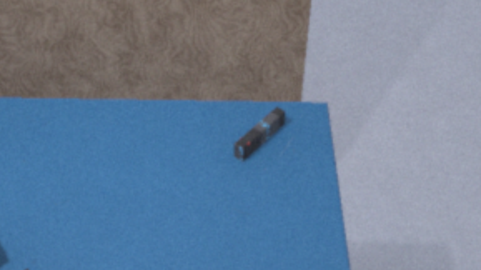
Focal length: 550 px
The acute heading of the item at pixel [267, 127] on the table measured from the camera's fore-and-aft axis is 40 degrees.
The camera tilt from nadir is 43 degrees.
